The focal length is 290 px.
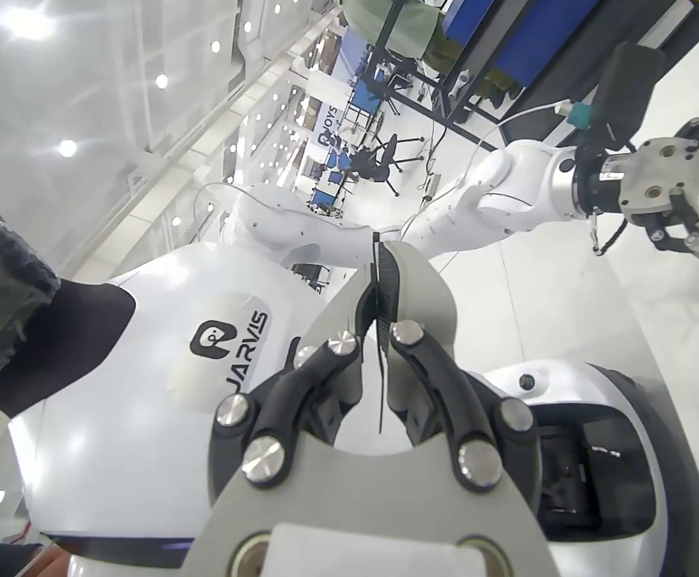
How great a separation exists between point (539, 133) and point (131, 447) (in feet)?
4.692

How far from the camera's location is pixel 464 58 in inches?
44.25

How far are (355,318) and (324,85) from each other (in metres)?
6.297

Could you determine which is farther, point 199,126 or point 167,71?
point 199,126

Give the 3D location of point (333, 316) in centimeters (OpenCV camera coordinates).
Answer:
(-0.4, 1.0, 10.3)

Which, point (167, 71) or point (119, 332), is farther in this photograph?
point (167, 71)

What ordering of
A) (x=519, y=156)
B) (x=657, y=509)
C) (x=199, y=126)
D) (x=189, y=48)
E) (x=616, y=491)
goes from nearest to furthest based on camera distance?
(x=519, y=156), (x=657, y=509), (x=616, y=491), (x=189, y=48), (x=199, y=126)

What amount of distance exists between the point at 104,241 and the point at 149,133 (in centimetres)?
166.6

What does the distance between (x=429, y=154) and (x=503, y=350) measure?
272.1 centimetres

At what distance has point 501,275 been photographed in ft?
4.885

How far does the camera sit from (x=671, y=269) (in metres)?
0.325

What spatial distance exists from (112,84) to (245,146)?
92.05 inches

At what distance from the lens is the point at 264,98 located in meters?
5.199

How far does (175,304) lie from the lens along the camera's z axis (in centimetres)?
25.8

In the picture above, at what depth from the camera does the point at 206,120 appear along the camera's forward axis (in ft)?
16.055

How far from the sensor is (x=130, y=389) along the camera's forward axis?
0.742 feet

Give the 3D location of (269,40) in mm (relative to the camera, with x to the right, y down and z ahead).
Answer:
(-1523, -4728, 5145)

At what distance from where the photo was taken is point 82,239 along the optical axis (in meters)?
3.911

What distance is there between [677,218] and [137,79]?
5115mm

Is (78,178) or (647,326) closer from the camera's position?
(647,326)

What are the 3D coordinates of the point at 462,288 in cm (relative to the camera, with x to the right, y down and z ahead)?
(70.6, 0.3, 174.1)

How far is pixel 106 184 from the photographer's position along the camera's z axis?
12.570 feet

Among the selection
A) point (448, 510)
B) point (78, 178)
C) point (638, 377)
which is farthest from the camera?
point (78, 178)
